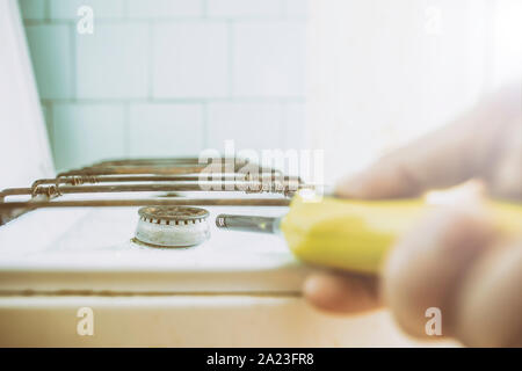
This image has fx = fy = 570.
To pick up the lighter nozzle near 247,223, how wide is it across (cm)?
1.4 cm.

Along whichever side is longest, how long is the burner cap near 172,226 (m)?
0.073 m.

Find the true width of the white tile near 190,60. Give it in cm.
15.2 cm.

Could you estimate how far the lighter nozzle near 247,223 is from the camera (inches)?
21.1 in.

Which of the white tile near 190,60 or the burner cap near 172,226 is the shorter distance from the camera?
The burner cap.

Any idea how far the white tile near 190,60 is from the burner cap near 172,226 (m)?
0.447 m.

